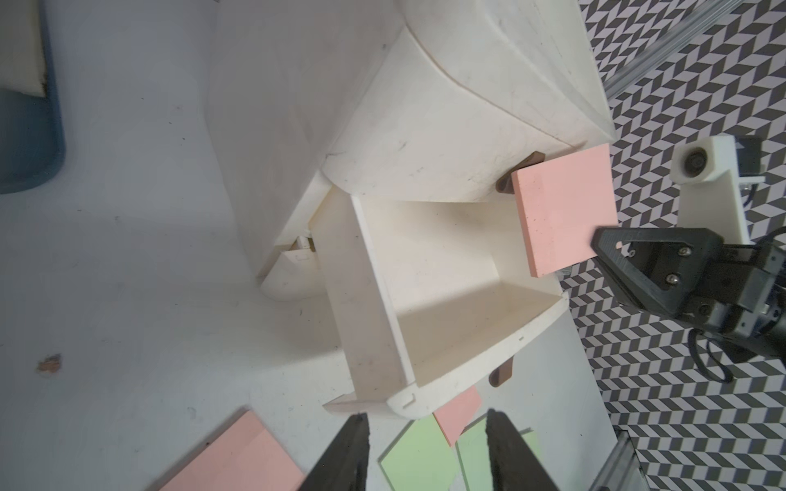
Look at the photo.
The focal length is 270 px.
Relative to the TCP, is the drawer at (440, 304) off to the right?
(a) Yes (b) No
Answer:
a
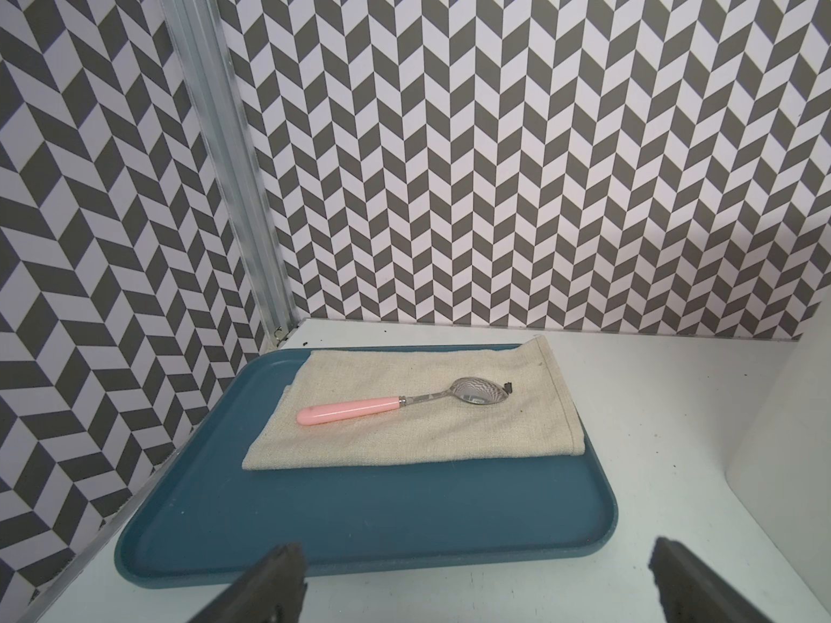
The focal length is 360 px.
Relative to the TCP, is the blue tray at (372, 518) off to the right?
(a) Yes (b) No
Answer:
b
